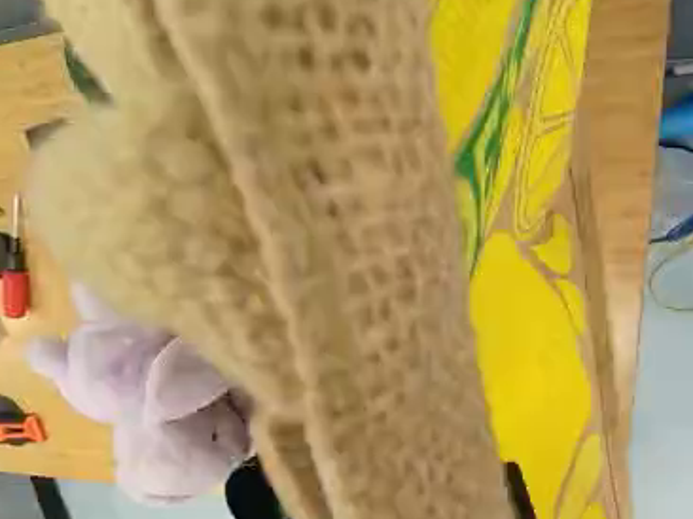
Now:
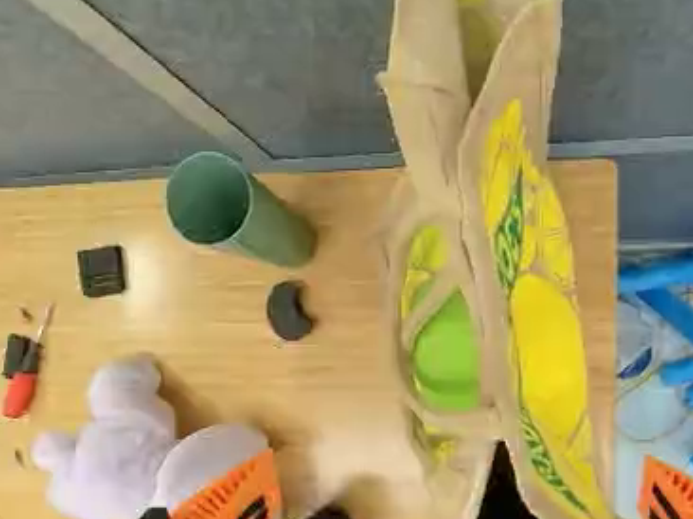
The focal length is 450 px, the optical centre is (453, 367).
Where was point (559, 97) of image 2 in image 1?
out of view
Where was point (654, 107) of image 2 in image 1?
out of view
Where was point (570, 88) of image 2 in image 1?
out of view
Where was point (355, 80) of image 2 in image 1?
out of view
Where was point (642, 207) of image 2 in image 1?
out of view
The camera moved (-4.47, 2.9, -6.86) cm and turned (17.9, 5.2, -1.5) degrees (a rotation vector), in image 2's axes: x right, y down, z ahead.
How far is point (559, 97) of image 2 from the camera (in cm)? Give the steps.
Match in image 1: out of view, so can't triangulate
Estimated depth ≈ 49.2 cm
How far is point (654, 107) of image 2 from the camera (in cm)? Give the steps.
Match in image 1: out of view, so can't triangulate
Estimated depth ≈ 50.9 cm
